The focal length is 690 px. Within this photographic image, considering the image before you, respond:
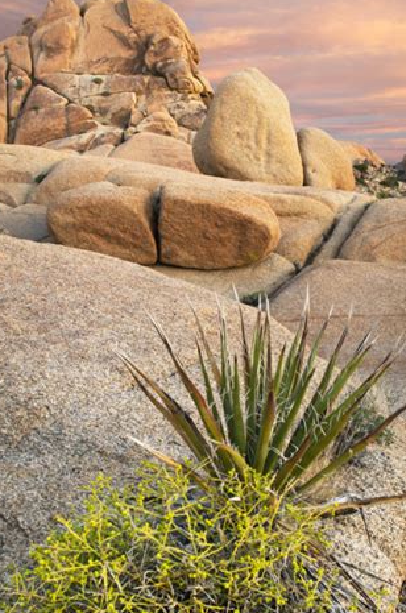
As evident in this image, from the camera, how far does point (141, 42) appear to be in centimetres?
4592

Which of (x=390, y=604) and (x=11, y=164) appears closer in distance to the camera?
(x=390, y=604)

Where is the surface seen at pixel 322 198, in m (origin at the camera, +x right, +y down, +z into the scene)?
(3.07, -2.76, 18.12)

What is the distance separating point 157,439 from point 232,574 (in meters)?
2.39

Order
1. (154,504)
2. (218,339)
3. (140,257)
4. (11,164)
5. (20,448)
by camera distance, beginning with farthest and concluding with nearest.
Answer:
(11,164)
(140,257)
(218,339)
(20,448)
(154,504)

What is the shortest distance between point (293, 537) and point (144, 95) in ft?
143

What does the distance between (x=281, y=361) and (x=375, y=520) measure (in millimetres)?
1747

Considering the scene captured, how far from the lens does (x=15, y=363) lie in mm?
6363

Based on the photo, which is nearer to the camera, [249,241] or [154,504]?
[154,504]

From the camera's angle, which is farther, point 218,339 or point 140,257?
point 140,257

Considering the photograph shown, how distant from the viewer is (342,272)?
45.1 feet

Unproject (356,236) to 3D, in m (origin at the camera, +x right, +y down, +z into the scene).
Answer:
(3.57, -1.61, 16.31)

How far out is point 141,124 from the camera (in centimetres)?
4215

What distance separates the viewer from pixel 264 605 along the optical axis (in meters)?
3.42

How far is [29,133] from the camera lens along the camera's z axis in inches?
1641

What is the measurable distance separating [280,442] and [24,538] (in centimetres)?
166

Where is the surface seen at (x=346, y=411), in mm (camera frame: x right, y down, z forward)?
(792, 585, 3813)

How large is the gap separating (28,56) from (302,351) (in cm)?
4523

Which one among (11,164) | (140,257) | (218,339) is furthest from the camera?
(11,164)

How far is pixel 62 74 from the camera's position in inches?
1734

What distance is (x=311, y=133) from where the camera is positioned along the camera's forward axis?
80.9 ft

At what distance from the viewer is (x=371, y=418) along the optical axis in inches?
267

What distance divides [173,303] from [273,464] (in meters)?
4.95
